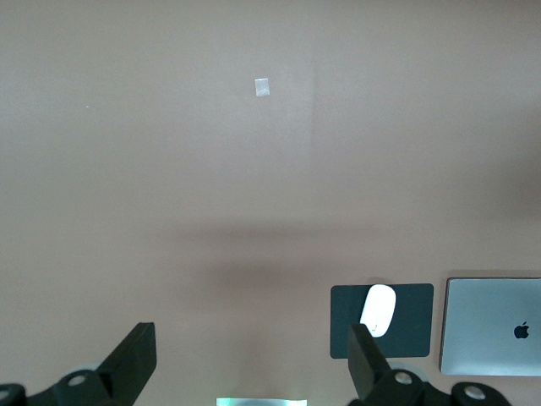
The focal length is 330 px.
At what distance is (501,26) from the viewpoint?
568 mm

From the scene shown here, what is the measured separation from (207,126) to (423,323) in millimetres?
584

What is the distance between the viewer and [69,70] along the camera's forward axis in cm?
58.9

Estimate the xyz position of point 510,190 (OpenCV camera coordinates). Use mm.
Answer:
(455, -31, 622)

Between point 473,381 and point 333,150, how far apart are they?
22.76 inches

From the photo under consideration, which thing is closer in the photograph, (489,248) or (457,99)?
(457,99)

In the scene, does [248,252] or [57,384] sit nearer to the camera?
[57,384]

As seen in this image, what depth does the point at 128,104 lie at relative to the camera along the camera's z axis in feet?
1.96

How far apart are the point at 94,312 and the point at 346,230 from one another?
1.784 ft

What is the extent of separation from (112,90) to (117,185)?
0.17 meters

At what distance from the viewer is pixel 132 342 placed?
0.427 feet

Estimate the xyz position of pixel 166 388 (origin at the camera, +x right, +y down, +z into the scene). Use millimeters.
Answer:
(-233, 396, 707)

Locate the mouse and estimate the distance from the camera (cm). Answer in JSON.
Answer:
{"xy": [378, 309], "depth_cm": 65.0}

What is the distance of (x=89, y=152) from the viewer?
2.019 feet

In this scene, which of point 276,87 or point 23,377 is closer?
point 276,87

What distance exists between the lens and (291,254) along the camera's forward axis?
2.129 feet

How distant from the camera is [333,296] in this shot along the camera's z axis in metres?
0.66

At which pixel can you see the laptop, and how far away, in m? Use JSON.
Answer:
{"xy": [495, 326], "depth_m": 0.668}

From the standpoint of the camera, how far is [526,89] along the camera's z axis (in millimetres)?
588
